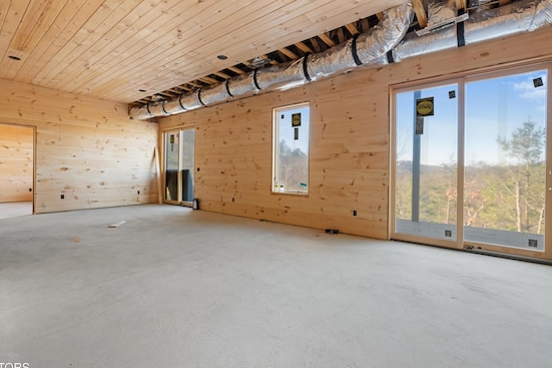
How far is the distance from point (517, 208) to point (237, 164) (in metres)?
4.54

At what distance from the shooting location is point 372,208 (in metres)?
4.08

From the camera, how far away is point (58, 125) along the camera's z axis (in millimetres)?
5841

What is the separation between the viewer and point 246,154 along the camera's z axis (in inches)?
226

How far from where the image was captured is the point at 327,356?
58.7 inches

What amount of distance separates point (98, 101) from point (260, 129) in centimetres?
440

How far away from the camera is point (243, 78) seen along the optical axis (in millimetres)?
4646

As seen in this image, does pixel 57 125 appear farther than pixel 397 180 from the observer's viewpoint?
Yes

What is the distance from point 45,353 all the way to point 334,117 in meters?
4.25

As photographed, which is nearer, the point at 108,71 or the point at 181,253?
the point at 181,253

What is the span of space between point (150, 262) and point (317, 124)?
3319 mm

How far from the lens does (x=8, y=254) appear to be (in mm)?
2942

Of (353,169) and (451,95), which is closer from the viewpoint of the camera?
(451,95)

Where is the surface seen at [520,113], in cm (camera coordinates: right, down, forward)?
(281, -82, 323)

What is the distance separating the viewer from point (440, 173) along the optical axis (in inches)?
146

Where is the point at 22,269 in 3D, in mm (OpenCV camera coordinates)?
(-2487, 830, 2512)

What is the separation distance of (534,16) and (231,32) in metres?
3.10

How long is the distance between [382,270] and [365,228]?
140 centimetres

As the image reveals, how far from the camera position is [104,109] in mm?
6574

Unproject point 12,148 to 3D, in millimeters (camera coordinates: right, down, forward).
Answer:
(-8138, -1088, 7735)

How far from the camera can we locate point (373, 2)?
2716 mm

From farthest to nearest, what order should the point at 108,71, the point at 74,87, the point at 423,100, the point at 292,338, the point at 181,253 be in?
the point at 74,87 → the point at 108,71 → the point at 423,100 → the point at 181,253 → the point at 292,338

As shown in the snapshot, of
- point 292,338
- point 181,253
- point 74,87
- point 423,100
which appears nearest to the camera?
point 292,338
